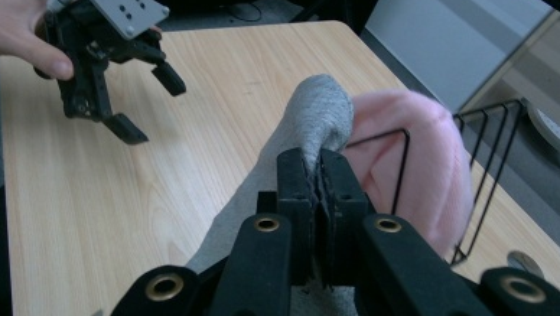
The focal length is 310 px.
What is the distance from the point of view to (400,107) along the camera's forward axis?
232 millimetres

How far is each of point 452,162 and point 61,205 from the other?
13.95 inches

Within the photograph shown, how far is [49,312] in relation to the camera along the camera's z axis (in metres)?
0.261

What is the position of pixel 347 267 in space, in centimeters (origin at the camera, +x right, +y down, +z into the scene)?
(1.7, 2.8, 7.9)

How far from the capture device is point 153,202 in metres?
0.337

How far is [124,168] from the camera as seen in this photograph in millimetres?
354

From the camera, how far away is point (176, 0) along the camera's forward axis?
1455 mm

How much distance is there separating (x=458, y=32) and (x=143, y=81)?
1.391 m

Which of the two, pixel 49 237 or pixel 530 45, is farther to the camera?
pixel 530 45

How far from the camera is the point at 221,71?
487 mm

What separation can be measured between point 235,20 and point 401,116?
5.192 feet

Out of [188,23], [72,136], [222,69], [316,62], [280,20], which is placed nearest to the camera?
[72,136]

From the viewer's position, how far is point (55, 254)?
0.287 meters

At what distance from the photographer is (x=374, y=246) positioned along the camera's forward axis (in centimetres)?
6.3

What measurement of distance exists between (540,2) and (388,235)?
1452 mm

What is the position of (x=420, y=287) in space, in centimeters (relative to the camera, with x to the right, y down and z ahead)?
(2.3, 2.1, 5.1)

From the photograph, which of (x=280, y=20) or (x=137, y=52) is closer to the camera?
(x=137, y=52)

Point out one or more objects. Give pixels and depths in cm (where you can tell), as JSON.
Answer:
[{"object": "grey hat", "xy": [319, 119]}, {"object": "pink hat", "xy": [426, 170], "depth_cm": 22.2}]
